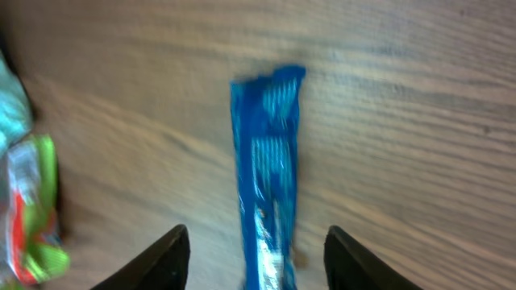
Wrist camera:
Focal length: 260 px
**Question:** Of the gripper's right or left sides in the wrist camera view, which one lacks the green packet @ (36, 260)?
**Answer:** right

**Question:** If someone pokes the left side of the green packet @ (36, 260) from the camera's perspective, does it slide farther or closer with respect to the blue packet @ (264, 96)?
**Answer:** closer

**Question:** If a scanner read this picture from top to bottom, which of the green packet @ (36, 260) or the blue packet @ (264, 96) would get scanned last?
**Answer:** the green packet

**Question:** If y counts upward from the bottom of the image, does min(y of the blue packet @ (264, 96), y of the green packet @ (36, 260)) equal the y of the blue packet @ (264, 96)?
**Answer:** no

